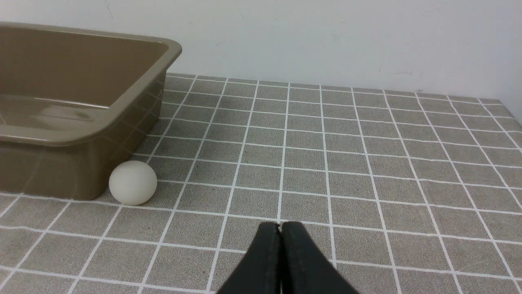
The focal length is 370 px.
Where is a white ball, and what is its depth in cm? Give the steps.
Pixel: (133, 180)
Opposite edges: (109, 182), (156, 182)
Size in the image = 156 - 109 = 47 px
Physical size ~ 4.0 cm
Distance from the camera = focal length * physical size / size in the image = 370 * 4.0 / 47 = 31.5 cm
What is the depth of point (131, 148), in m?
0.396
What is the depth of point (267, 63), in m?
0.560
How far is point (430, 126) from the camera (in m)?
0.477
